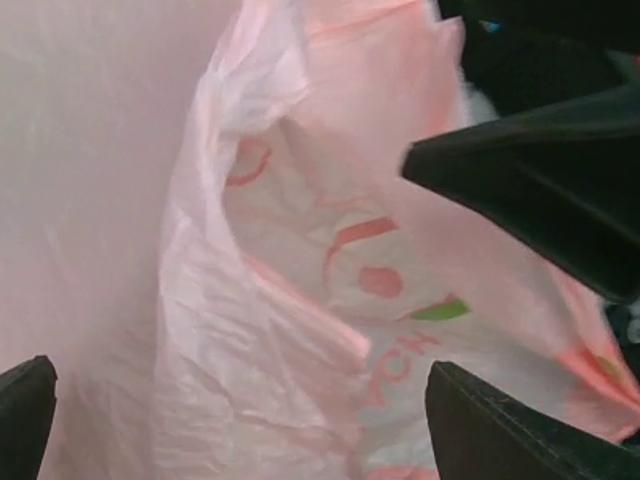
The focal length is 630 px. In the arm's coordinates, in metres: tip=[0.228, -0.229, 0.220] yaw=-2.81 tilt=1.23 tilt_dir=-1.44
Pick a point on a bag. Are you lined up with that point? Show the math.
Bag: pixel (99, 141)
Going straight down, the gripper lands at: (63, 437)
Error right in the picture ~ 0.005 m
Error up in the picture ~ 0.168 m
Picture right, in the arm's axes = (cos(yaw), sin(yaw)) = (cos(-2.81), sin(-2.81)) = (-0.946, -0.326)
Picture up, in the arm's axes = (-sin(yaw), cos(yaw)) = (0.326, -0.946)
Move = error right * picture right + error up * picture up = 0.005 * (-0.946, -0.326) + 0.168 * (0.326, -0.946) = (0.050, -0.161) m
New position = tip + move = (0.228, -0.229) + (0.050, -0.161) = (0.278, -0.390) m
Length of the move = sqrt(0.050**2 + (-0.161)**2) = 0.169 m
Lined up (within 0.02 m)? 0.169 >= 0.02, so no
